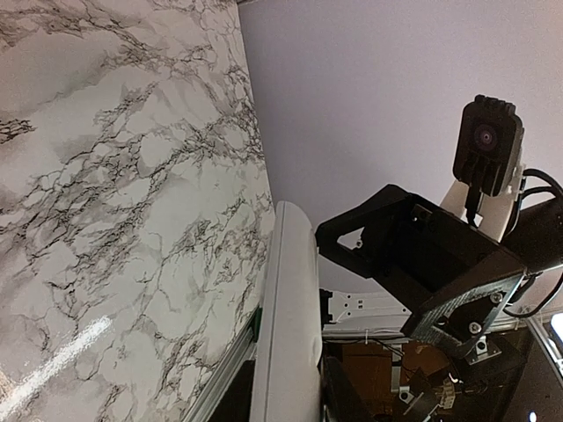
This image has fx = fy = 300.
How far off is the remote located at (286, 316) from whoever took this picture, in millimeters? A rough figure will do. 87 mm
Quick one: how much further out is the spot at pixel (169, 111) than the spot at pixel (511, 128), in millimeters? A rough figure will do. 253 mm
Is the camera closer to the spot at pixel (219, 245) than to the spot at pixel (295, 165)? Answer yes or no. yes
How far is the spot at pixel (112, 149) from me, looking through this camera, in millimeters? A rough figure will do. 277 mm
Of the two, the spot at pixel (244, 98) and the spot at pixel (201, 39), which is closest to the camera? the spot at pixel (201, 39)
